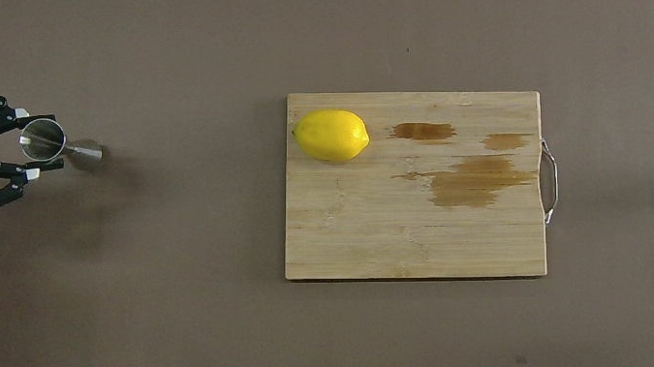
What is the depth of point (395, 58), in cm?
89.9
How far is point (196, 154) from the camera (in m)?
0.883
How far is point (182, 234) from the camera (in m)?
0.861
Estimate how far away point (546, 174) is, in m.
0.884
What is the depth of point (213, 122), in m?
0.888
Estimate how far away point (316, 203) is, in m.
0.855
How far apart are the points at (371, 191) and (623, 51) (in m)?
0.392
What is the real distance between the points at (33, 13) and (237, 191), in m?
0.375
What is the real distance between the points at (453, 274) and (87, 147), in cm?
51.1
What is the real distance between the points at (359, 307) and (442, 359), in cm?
12.5
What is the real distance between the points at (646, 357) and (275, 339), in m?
0.477
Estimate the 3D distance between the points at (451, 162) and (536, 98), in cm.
14.5
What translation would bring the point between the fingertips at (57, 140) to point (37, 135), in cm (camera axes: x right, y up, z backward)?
-1.8, 0.6, 0.9
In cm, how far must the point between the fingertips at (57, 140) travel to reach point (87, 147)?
11.8
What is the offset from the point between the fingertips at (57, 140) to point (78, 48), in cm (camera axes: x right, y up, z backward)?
-4.0, 13.0, -13.1
